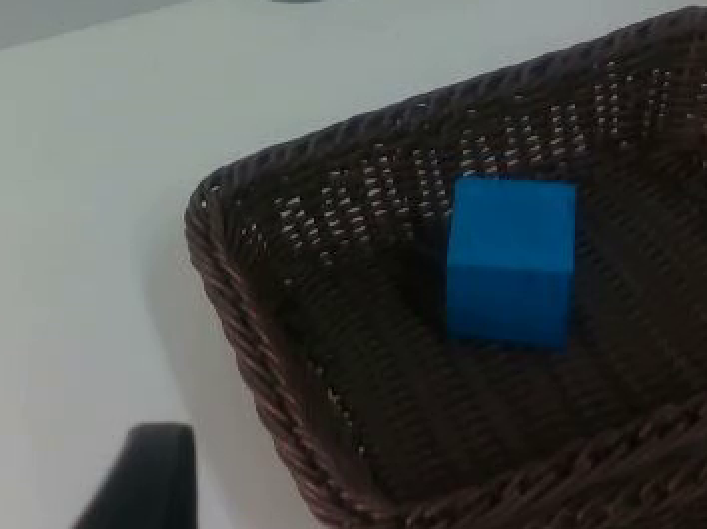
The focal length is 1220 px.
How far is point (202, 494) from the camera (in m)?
0.512
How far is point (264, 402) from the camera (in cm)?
45.9
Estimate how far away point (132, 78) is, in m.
0.681
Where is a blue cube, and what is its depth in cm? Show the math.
Location: (512, 260)
Endpoints: (509, 343), (513, 178)
Size in the image = √((513 - 509)² + (343 - 178)²) = 165 px
True size ≈ 7.0 cm
Depth = focal length · true size / size in the image = 1220 · 7.0 / 165 = 51.8 cm
